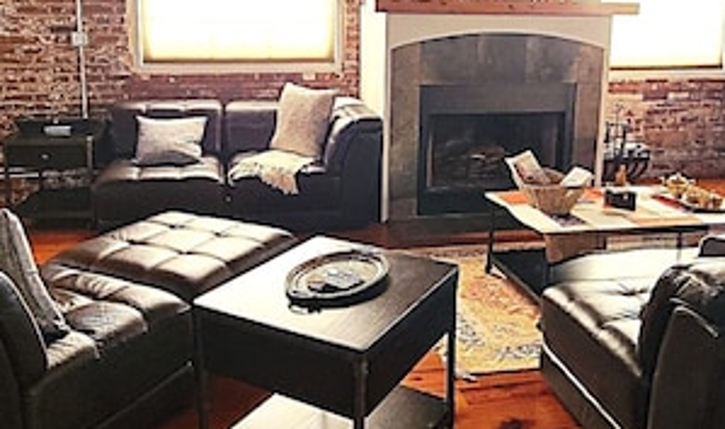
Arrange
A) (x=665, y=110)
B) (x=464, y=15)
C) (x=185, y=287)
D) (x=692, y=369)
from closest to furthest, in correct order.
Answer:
(x=692, y=369)
(x=185, y=287)
(x=464, y=15)
(x=665, y=110)

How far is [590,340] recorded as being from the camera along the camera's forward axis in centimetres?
228

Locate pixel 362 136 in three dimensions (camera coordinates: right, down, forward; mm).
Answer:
(6, -490, 4401)

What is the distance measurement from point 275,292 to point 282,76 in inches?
135

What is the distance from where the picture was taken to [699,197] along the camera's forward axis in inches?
132

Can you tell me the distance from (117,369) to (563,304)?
1454 mm

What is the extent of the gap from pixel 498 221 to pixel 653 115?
2.17 m

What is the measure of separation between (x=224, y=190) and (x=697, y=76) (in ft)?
13.1

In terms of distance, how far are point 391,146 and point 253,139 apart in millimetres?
942

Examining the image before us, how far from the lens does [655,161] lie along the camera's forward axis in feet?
19.4

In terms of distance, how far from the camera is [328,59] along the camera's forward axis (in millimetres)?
5289

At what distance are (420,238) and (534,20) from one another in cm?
166

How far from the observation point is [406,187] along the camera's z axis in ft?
15.8

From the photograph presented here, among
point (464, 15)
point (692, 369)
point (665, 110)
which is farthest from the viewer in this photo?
point (665, 110)

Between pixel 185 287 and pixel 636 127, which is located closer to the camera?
pixel 185 287

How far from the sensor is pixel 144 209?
427cm

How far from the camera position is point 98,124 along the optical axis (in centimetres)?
481

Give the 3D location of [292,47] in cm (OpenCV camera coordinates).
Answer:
(-52, -125, 523)

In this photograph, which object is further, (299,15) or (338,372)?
(299,15)

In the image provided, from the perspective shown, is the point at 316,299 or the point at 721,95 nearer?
the point at 316,299

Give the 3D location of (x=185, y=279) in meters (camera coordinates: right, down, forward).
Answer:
(-0.62, 0.22, 2.61)

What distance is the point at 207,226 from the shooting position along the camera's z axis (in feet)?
10.3

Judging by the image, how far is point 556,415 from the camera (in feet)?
8.46
